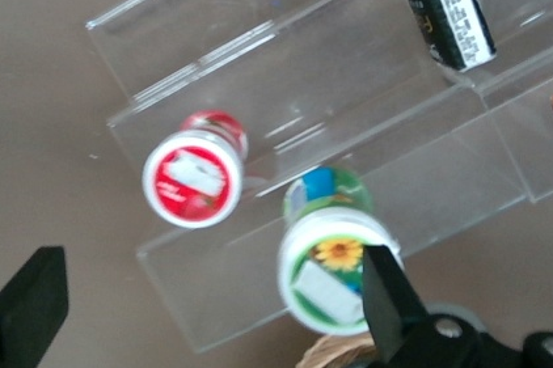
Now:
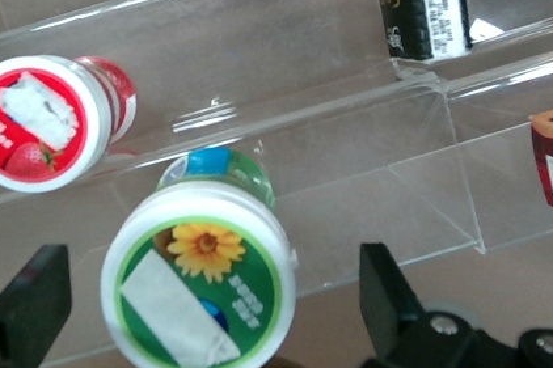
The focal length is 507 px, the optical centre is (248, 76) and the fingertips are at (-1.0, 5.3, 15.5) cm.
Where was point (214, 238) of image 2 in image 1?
[343, 246]
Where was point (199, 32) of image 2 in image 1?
[279, 71]
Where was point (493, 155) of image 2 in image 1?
[529, 124]
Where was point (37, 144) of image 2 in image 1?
[200, 195]
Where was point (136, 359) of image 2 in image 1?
[312, 324]
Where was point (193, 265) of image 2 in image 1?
[334, 264]
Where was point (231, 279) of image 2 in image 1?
[359, 268]
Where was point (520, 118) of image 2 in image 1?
[544, 97]
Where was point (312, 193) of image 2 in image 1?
[395, 185]
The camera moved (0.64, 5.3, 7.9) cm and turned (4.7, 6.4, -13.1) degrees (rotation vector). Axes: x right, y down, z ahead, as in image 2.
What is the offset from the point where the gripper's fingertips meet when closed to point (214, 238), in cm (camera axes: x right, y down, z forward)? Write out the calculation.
Same point in image 1: (343, 246)
Lens distortion: small
Corrected for the turn = (343, 246) rotated by (-4.7, -6.4, 13.1) degrees = (241, 303)
Disparity in y = 303 - 238 = 65 px
Pixels from centre = 303 - 76 = 227 px
Depth = (focal length * move down - pixels from centre * move ahead) / disparity = (507 * 5.3 - 227 * 7.9) / 65 = (2687.1 - 1793.3) / 65 = 893.8 / 65 = 13.8 cm
Right of the camera = (x - centre x) * depth / focal length = (214 - 248) * 13.8 / 507 = -0.9 cm
Down from the camera = (y - centre y) * depth / focal length = (238 - 76) * 13.8 / 507 = 4.4 cm
From the fingertips = (right, down, depth) - fingertips = (-0.9, 4.4, 13.8) - (-1.0, 5.3, 15.5) = (0.1, -0.9, -1.7) cm
Between the fingers? maybe
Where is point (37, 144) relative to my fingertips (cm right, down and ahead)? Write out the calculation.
Same point in image 1: (200, 195)
Lens distortion: small
Corrected for the turn = (200, 195) rotated by (-4.7, -6.4, 13.1) degrees = (109, 221)
Disparity in y = 221 - 144 = 77 px
Pixels from centre = 221 - 76 = 145 px
Depth = (focal length * move down - pixels from centre * move ahead) / disparity = (507 * 5.3 - 145 * 7.9) / 77 = (2687.1 - 1145.5) / 77 = 1541.6 / 77 = 20.0 cm
Right of the camera = (x - centre x) * depth / focal length = (37 - 248) * 20.0 / 507 = -8.3 cm
Down from the camera = (y - centre y) * depth / focal length = (144 - 76) * 20.0 / 507 = 2.7 cm
From the fingertips = (right, down, depth) - fingertips = (-8.3, 2.7, 20.0) - (-1.0, 5.3, 15.5) = (-7.3, -2.6, 4.5) cm
Between the fingers? no
